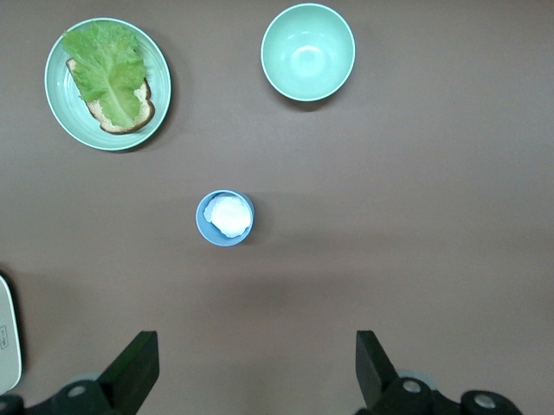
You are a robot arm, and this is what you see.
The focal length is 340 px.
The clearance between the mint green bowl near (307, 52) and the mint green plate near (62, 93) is 14.6 centimetres.
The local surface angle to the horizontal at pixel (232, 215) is 4 deg.
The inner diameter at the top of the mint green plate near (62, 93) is 18.9 centimetres.
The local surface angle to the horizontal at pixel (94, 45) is 5 deg.
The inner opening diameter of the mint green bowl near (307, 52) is 12.7 centimetres.
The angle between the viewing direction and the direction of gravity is 7 deg.
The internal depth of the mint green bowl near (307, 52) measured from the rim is 4.0 centimetres.
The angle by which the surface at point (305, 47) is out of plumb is 80 deg.
